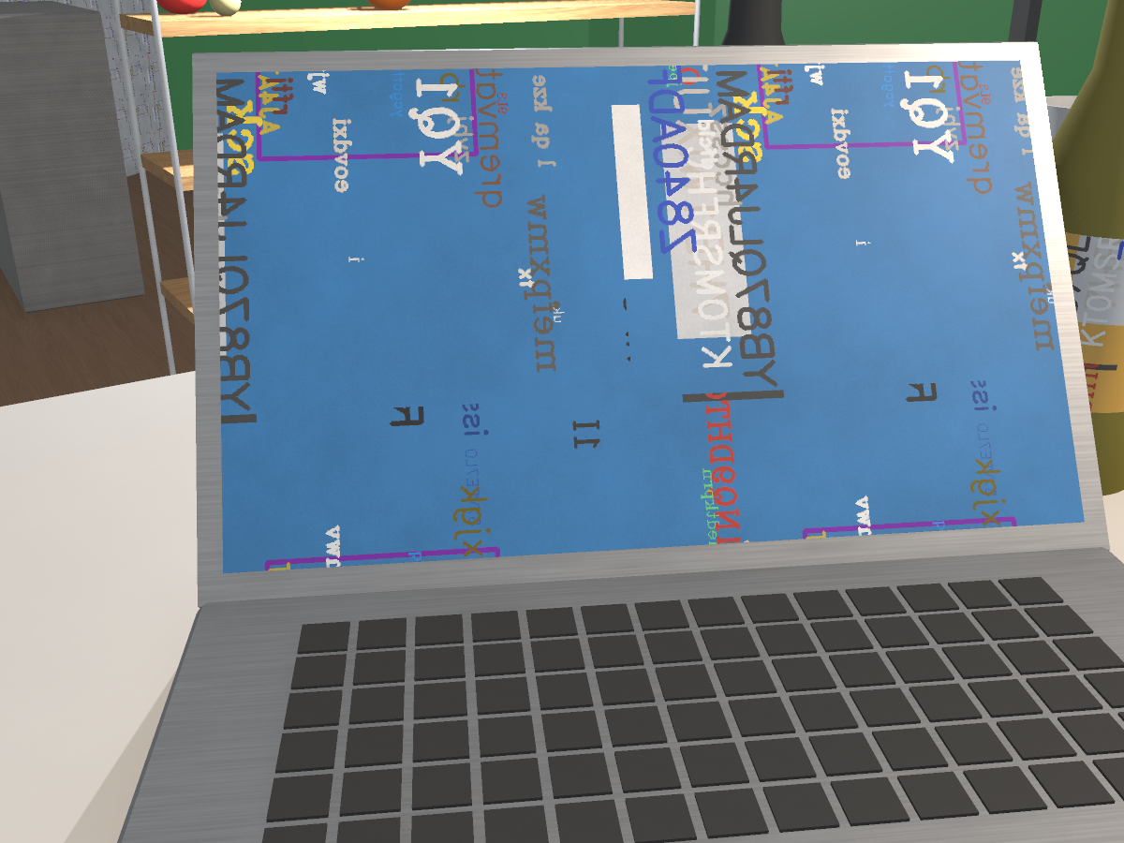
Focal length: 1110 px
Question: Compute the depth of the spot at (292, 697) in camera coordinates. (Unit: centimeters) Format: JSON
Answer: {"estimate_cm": 34}

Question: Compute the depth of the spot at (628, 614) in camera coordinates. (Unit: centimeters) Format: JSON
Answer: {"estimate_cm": 38}

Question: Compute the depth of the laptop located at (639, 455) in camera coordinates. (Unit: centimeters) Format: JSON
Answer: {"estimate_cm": 41}

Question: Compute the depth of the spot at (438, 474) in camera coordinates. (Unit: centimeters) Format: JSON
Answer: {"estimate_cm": 40}

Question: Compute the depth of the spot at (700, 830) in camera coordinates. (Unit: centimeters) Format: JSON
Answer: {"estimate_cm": 29}

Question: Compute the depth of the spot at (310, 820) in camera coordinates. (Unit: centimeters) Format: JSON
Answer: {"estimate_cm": 29}

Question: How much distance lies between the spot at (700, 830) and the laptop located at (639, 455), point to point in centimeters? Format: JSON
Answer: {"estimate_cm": 16}

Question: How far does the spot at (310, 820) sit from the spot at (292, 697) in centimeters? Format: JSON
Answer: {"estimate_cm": 5}

